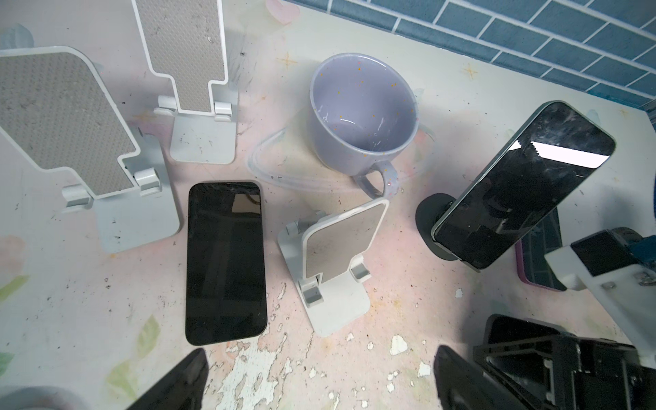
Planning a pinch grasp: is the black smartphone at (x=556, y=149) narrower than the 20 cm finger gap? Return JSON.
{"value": true}

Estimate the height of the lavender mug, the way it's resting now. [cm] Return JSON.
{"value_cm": 7.9}

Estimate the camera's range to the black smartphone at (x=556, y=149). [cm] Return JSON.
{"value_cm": 19.8}

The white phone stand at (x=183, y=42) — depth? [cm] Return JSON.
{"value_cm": 19.6}

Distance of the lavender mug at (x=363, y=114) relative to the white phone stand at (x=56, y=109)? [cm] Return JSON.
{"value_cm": 27.6}

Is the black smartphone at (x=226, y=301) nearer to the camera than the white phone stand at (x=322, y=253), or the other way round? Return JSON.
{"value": "white phone stand"}

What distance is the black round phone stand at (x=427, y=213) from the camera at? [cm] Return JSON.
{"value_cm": 30.0}

